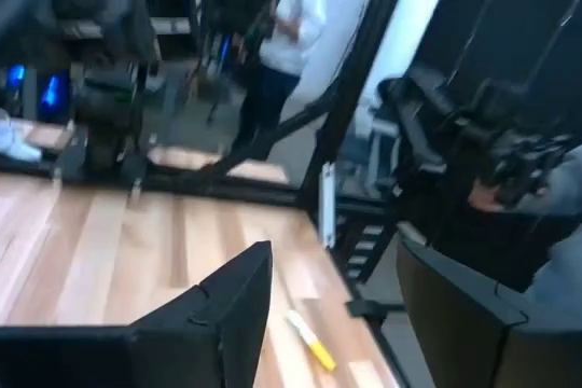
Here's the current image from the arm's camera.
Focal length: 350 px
Project the fingertip-to-yellow marker at pixel <309, 340> vector onto the approach axis: how long is it? 9.1 inches
In the wrist camera's image, what's the vertical gap between the yellow marker at pixel <309, 340> and the gripper's pointing direction? 9.6 inches down
